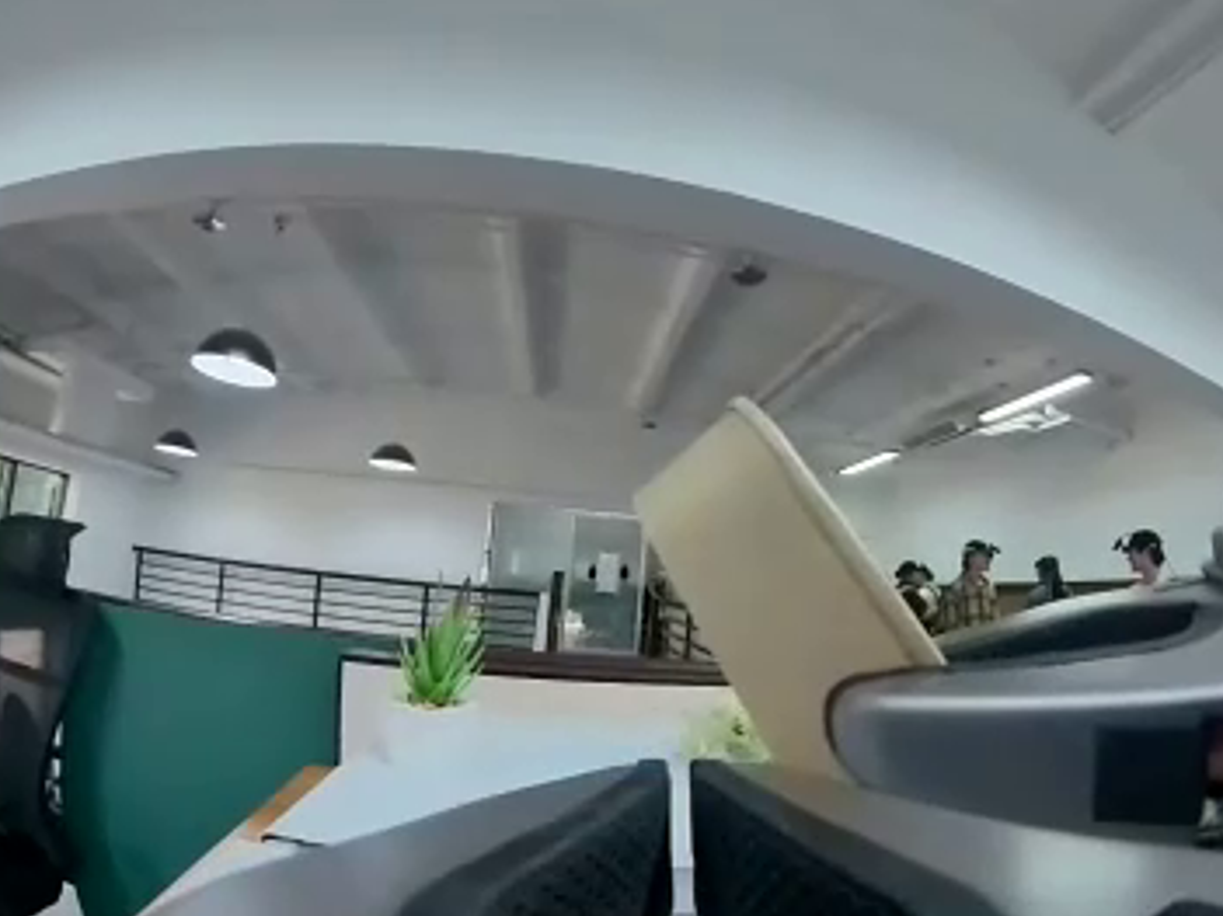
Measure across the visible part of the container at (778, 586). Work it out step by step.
True size: about 4.4 cm
Edges: (708, 639), (854, 537)
Apparent size = sqrt((854 - 708)^2 + (639 - 537)^2) = 178 px
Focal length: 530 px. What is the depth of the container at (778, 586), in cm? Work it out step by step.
Distance from the camera = focal length * true size / apparent size = 530 * 4.4 / 178 = 13.1 cm
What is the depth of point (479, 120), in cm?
107.2
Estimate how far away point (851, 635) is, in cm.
11.4
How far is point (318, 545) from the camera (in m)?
4.872
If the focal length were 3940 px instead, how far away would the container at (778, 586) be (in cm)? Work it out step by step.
Distance from the camera = focal length * true size / apparent size = 3940 * 4.4 / 178 = 97.4 cm
